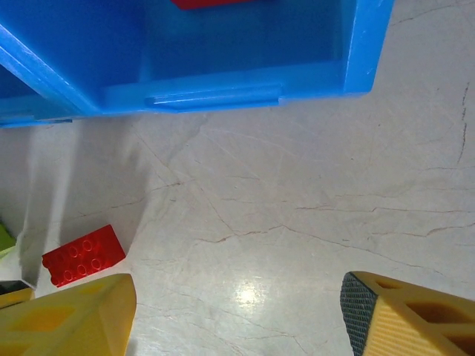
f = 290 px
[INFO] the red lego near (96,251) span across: 0.029m.
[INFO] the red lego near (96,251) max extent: 0.064m.
